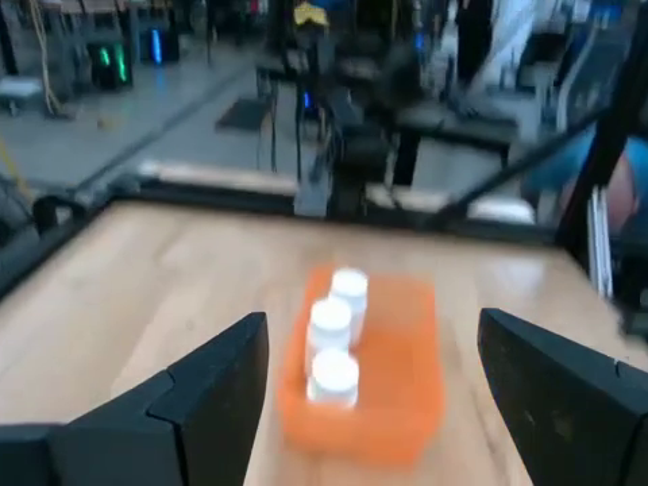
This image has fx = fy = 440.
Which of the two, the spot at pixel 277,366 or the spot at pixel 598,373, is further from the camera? Between the spot at pixel 277,366 and the spot at pixel 598,373, the greater distance from the camera belongs to the spot at pixel 277,366.
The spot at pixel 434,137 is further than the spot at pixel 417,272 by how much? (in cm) The depth gap between the spot at pixel 417,272 and the farther spot at pixel 434,137 is 50.1 cm.
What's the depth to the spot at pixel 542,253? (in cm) The spot at pixel 542,253 sits 68.0 cm from the camera.
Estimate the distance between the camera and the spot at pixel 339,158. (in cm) The z-distance from the camera to the spot at pixel 339,158 is 64.1 cm.
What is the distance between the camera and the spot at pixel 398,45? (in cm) The distance between the lens and the spot at pixel 398,45 is 44.4 cm.
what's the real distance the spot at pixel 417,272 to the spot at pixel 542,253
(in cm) In the real scene, the spot at pixel 417,272 and the spot at pixel 542,253 are separated by 23.1 cm, point to point.
